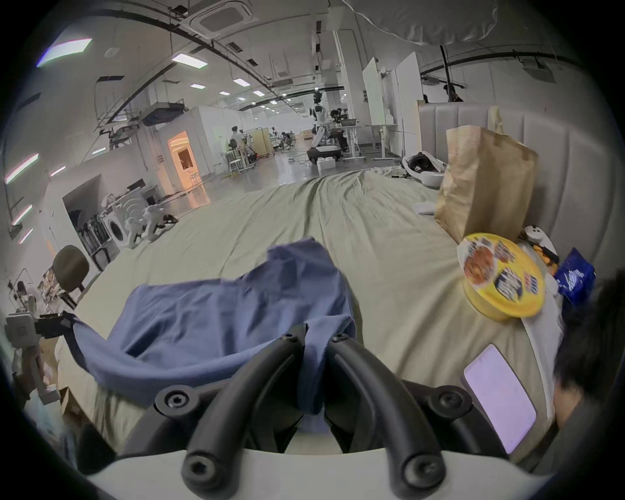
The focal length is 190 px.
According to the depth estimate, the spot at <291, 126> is 5.81 m from the camera.
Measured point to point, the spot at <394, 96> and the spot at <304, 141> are 3.92 m apart.
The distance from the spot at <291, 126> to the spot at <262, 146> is 1.29 m.
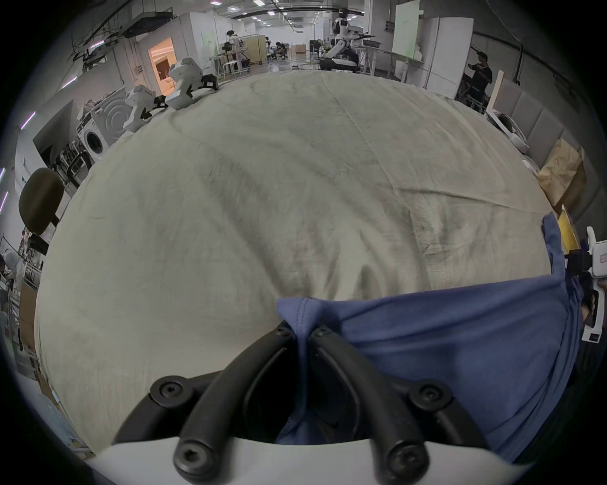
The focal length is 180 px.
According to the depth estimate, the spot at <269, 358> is 0.07 m from the camera.
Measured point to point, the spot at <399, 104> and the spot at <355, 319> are 0.43 m apart.
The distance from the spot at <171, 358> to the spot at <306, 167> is 0.18 m.
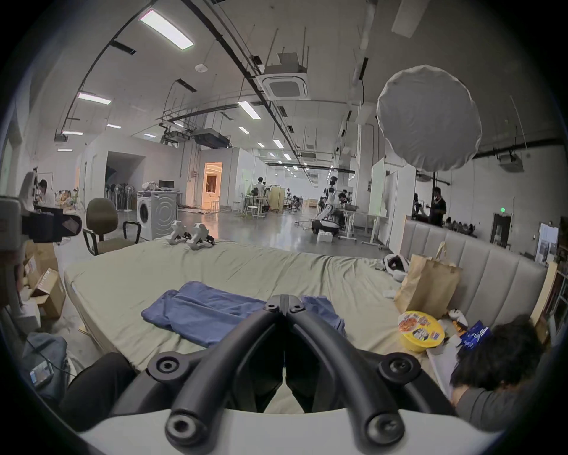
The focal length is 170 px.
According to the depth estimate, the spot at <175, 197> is 2.58 m from the camera.
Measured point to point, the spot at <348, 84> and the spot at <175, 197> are 6.32 m apart.
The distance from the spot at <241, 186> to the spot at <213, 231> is 4.11 m.
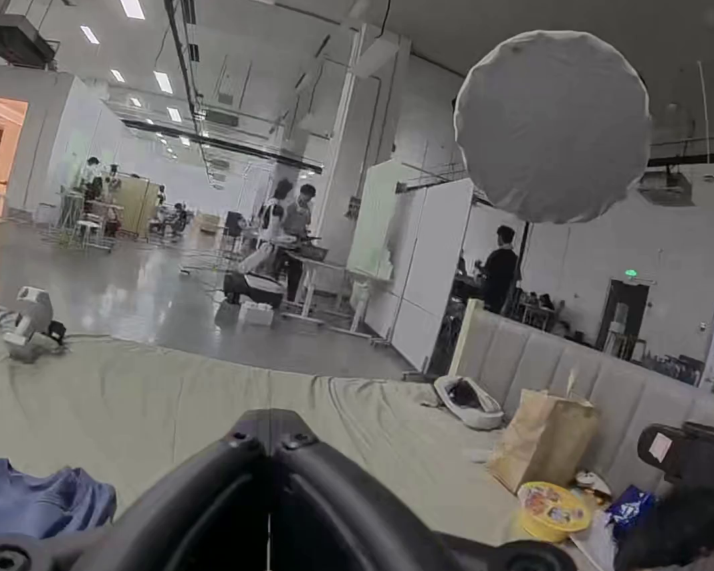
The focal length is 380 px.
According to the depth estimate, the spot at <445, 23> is 5.39 m from the camera.
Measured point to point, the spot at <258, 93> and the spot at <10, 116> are 5.18 m apart.
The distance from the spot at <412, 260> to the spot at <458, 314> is 0.90 m.
